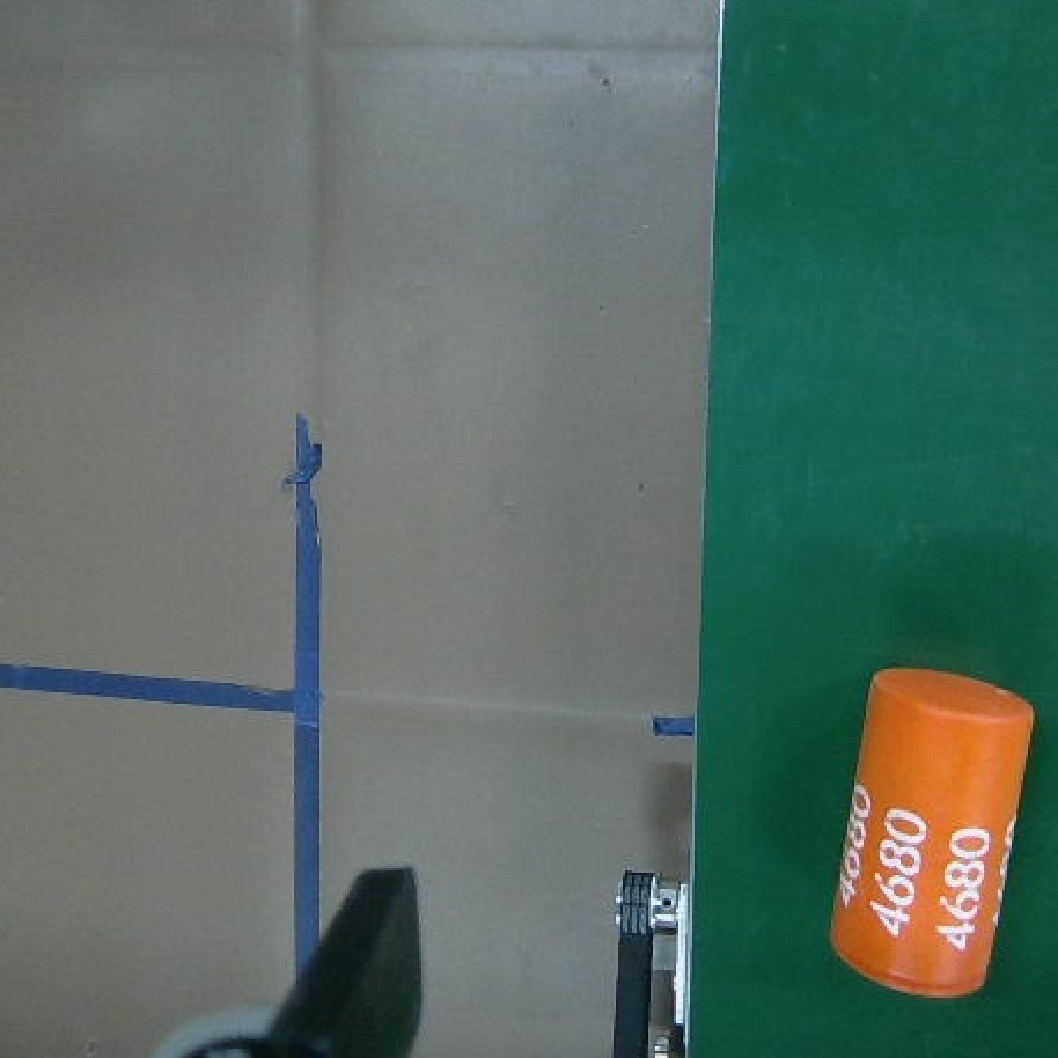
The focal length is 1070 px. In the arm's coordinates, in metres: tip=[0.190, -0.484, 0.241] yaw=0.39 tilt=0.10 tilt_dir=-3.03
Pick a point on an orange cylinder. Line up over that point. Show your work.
Orange cylinder: at (936, 797)
Going straight down, the gripper lands at: (753, 656)
Offset right in the image ≈ 0.050 m
Offset up in the image ≈ -0.031 m
Image right, in the arm's axes = (cos(yaw), sin(yaw)) = (cos(0.39), sin(0.39)) = (0.925, 0.380)
Image up, in the arm's axes = (-sin(yaw), cos(yaw)) = (-0.380, 0.925)
Move = offset right · image right + offset up · image up = 0.050 · (0.925, 0.380) + (-0.031) · (-0.380, 0.925) = (0.058, -0.010) m
New position = tip + move = (0.190, -0.484) + (0.058, -0.010) = (0.248, -0.494) m
Distance to move = √(0.058² + (-0.010)²) = 0.059 m
Lined up already (within 0.02 m)? 0.059 ≥ 0.02, so no
